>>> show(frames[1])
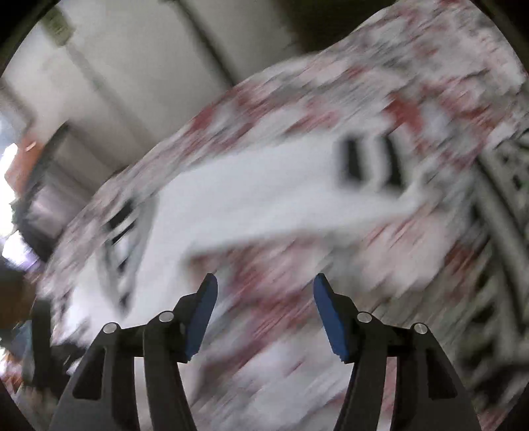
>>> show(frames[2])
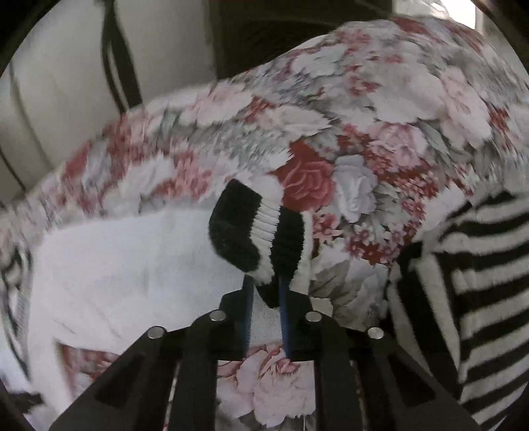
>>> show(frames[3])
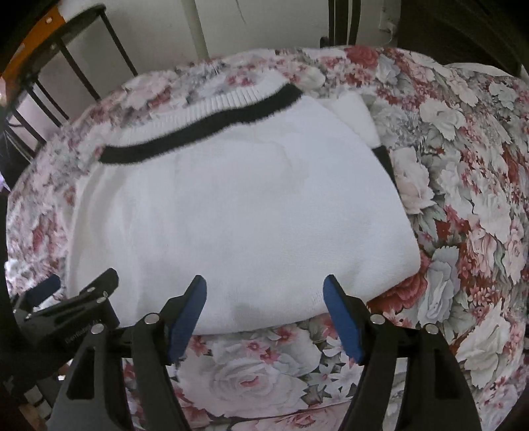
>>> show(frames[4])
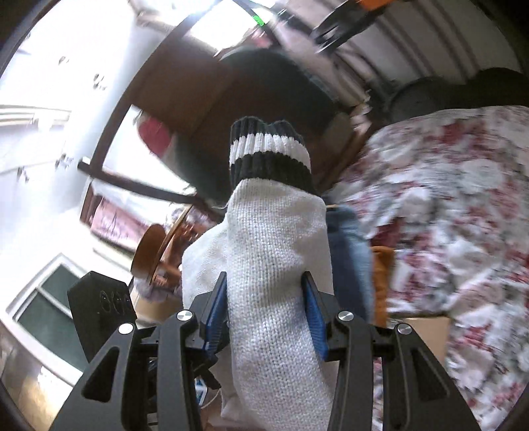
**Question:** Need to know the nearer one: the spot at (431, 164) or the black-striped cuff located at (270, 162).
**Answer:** The black-striped cuff located at (270, 162) is nearer.

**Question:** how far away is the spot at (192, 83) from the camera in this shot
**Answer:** Around 0.332 m.

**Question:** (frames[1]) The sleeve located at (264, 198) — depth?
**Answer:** The sleeve located at (264, 198) sits about 0.197 m away.

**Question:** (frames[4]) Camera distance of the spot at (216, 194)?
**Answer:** 0.507 m, roughly.

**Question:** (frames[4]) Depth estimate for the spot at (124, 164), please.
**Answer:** The spot at (124, 164) sits about 1.566 m away.

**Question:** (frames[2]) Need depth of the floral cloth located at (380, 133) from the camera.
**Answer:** That's 0.189 m.

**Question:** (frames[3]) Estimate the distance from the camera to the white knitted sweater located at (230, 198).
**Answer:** Maybe 0.180 m.

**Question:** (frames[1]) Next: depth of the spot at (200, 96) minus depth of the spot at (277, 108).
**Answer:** Around 0.433 m deeper.

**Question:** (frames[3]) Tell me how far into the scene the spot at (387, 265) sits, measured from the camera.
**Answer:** 0.140 m from the camera.

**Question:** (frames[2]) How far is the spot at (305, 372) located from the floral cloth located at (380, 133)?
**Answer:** 0.240 m

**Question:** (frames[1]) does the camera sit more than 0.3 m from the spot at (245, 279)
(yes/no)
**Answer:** no

